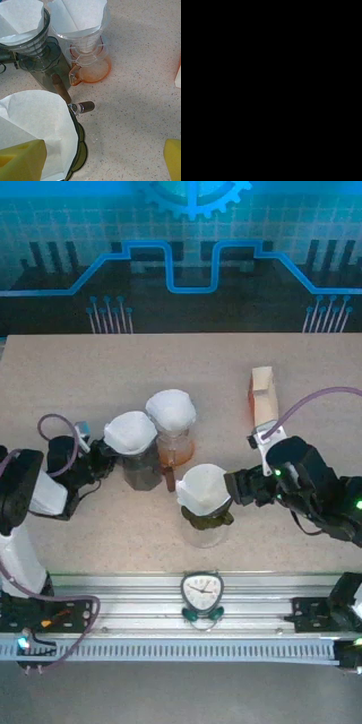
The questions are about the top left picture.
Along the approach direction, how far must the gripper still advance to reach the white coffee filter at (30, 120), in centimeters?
7.0 centimeters forward.

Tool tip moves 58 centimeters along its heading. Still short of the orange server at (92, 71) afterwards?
No

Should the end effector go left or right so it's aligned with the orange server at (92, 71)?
Left, no doubt.

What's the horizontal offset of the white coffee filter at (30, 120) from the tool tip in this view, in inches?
I'd say 3.4 inches left.

